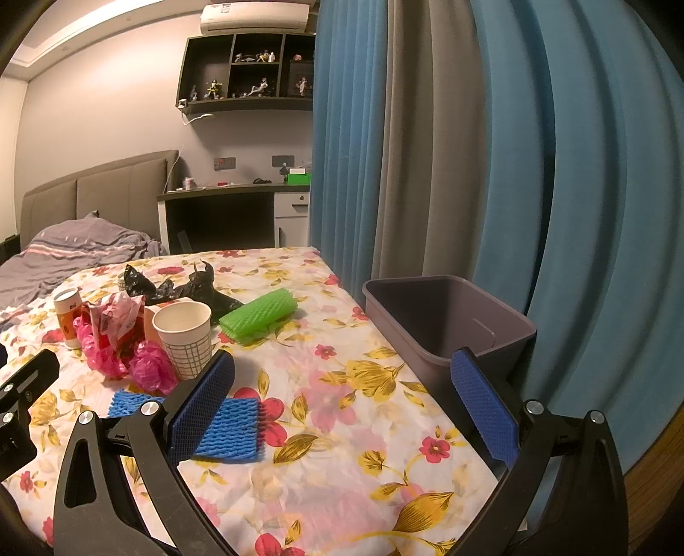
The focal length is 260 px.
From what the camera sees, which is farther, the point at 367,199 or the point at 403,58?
the point at 367,199

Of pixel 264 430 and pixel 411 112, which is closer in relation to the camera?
pixel 264 430

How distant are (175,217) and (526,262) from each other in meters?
1.70

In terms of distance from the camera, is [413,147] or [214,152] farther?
[214,152]

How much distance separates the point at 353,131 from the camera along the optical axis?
77.9 centimetres

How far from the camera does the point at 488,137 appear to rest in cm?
39.3

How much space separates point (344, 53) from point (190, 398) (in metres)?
1.24

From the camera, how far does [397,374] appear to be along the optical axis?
0.964 feet

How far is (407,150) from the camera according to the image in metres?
0.53

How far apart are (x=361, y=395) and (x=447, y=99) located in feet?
1.75

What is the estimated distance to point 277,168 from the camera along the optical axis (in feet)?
6.16

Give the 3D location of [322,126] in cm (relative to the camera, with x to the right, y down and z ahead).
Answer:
(-9.7, -78.0, 117.8)

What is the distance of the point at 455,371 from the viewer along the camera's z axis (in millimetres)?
100

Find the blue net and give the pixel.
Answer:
(231, 432)

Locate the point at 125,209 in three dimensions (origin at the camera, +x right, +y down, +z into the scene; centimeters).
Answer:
(-147.4, -48.7, 130.6)

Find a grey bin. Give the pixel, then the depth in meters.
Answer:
(445, 317), 0.529 meters

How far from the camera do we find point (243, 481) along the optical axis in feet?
0.51

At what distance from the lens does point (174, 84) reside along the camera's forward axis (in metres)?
1.29

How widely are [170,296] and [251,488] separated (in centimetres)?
27.0
